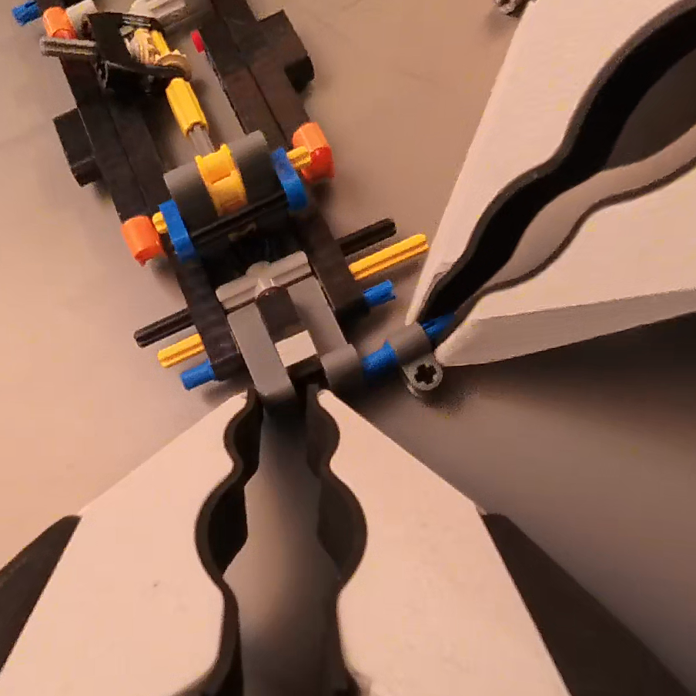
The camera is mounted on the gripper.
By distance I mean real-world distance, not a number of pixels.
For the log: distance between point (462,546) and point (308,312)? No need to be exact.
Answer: 8 centimeters
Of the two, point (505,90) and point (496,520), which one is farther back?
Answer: point (505,90)
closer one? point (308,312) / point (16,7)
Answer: point (308,312)
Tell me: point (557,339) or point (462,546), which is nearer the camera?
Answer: point (462,546)
